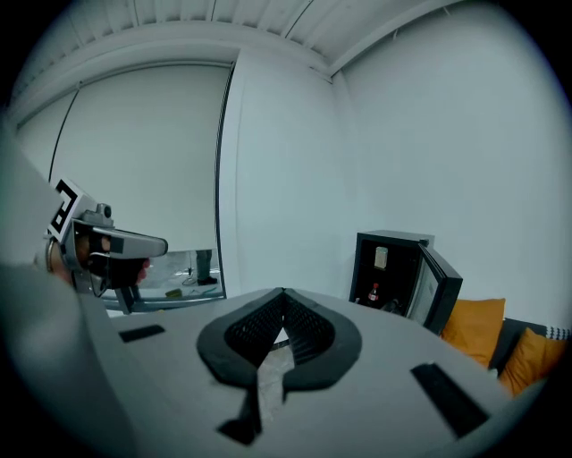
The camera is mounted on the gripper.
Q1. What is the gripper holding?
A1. The gripper doesn't appear to be holding any object.

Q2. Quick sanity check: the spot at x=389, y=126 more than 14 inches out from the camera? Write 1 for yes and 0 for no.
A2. 1

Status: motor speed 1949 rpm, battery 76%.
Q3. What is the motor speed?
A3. 1949 rpm

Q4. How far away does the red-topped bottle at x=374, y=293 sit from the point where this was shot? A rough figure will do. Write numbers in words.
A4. twenty-six inches

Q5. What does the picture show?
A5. A wide-angle view of a white-walled room with a gripper in front, another hand-held gripper on the left, and an open small black fridge and orange cushions on the right.

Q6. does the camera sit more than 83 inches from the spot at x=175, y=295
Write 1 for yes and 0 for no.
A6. 0

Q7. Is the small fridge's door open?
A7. Yes, it's open.

